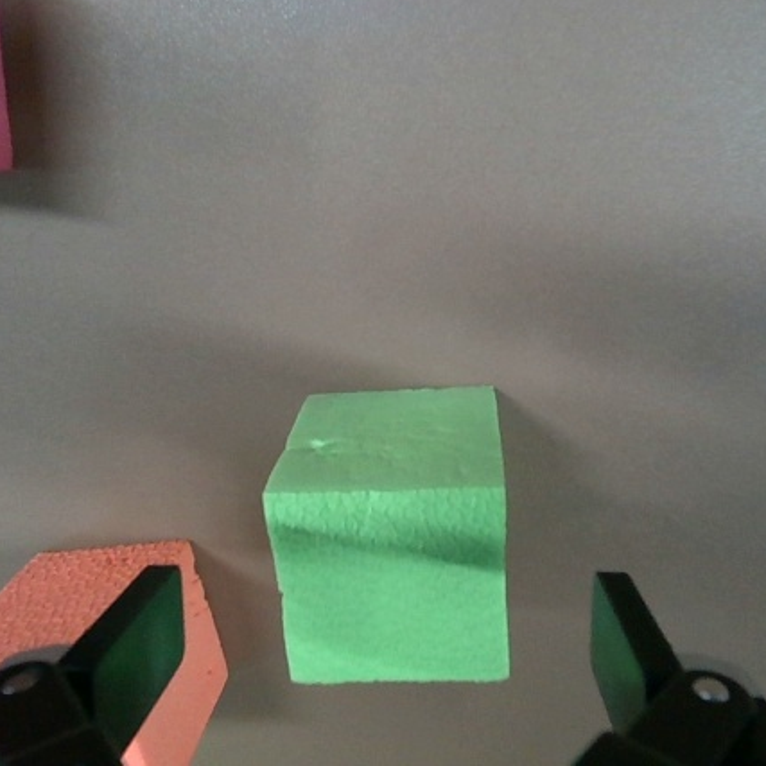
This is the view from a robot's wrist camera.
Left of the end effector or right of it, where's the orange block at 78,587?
Left.

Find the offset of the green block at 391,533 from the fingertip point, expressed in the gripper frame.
0mm to the right, 14mm up, 10mm forward.

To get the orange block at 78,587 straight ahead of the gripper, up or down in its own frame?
Down.

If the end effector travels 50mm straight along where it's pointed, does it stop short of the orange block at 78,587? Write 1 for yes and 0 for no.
1

